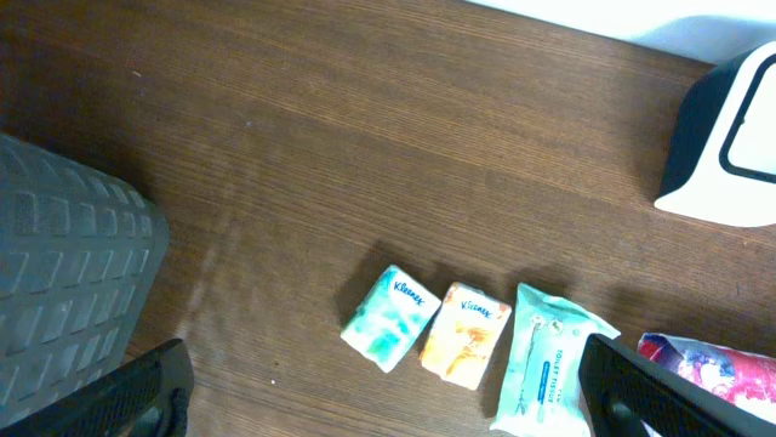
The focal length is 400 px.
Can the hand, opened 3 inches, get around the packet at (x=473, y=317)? yes
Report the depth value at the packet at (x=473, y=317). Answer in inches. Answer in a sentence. That's 12.9 inches.
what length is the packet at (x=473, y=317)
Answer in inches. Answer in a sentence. It measures roughly 3.1 inches.
